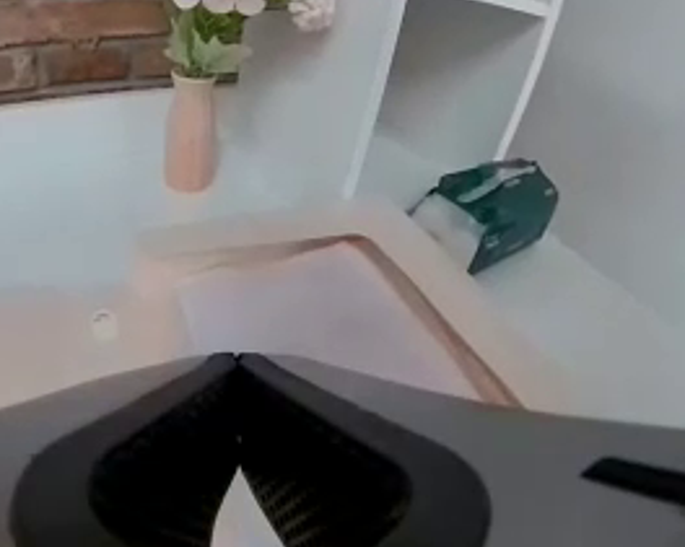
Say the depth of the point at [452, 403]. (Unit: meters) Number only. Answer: 0.088
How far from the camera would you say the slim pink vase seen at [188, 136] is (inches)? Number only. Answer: 13.8
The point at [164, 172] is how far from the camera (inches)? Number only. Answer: 15.1
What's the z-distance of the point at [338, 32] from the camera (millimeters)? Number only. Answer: 282
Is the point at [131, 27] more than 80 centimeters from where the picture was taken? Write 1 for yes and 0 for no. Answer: 0
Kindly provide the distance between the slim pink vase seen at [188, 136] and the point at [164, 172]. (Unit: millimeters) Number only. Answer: 61
